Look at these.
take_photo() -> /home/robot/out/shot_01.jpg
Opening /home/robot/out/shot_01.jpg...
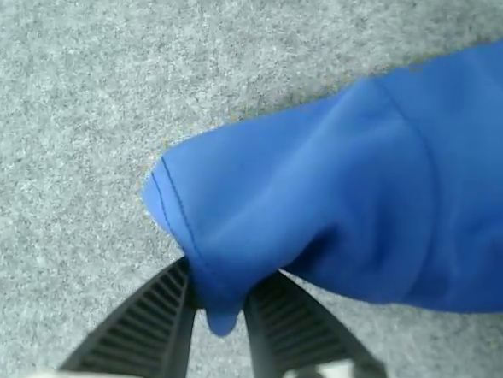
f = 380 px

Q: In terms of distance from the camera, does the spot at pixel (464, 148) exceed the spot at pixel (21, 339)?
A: no
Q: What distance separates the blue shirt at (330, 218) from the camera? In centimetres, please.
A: 12.1
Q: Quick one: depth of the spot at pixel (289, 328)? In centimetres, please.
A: 9.4
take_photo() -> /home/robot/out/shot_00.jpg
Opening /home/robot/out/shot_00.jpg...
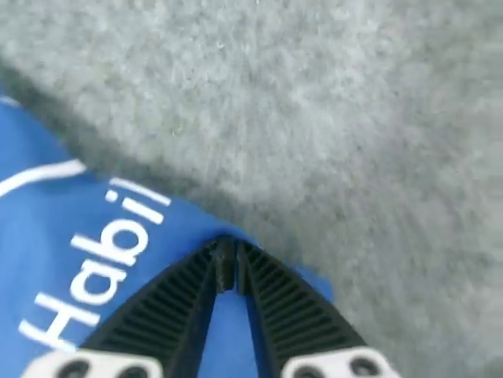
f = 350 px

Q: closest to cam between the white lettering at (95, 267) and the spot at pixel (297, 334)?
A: spot at pixel (297, 334)
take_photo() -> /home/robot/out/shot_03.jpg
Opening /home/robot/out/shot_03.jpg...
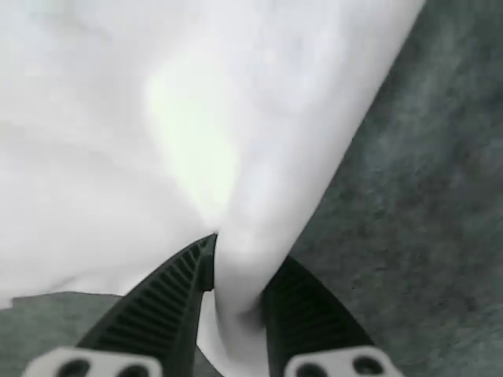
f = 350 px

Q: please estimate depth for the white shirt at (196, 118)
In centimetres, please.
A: 11.7
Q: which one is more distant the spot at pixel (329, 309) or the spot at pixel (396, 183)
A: spot at pixel (396, 183)
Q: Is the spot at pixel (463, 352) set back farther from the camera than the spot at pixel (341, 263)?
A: yes
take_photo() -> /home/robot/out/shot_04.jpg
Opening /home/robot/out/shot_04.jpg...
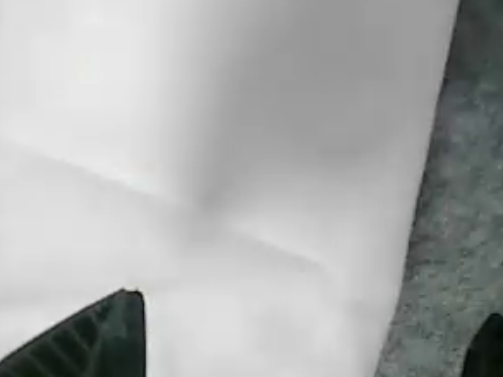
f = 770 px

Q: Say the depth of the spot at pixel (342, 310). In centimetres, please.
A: 18.1
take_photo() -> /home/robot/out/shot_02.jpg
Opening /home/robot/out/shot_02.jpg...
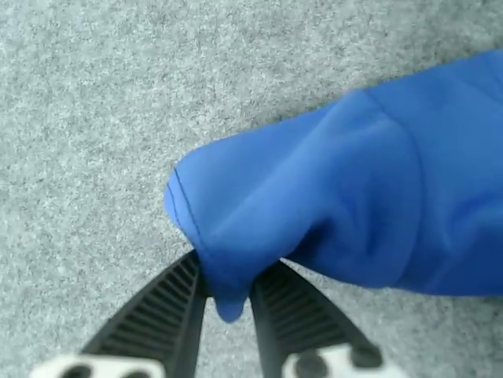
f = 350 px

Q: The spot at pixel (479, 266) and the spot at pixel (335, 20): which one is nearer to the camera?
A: spot at pixel (479, 266)
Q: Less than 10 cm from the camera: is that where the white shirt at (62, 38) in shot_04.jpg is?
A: no
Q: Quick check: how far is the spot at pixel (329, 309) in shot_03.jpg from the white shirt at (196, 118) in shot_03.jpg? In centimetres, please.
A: 7.2
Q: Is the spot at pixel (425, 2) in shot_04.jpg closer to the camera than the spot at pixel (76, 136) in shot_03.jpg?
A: no
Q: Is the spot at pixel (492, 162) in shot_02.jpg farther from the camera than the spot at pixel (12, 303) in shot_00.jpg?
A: yes
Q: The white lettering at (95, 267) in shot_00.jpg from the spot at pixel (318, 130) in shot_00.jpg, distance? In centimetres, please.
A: 9.0
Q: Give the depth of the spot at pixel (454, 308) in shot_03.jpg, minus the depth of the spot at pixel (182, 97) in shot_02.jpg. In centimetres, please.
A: -5.3
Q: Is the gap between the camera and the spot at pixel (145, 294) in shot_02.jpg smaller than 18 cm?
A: yes
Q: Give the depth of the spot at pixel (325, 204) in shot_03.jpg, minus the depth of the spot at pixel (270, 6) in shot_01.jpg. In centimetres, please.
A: -5.9
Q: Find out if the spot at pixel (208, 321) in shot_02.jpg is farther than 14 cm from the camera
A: yes
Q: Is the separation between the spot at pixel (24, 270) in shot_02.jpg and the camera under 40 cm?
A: yes
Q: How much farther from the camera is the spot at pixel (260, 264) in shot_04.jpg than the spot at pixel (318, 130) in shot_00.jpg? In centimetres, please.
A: 4.7
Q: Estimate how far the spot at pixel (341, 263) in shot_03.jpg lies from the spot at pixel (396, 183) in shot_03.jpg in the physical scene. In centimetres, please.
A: 4.1
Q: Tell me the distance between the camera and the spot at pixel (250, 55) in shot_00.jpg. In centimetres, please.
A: 11.9
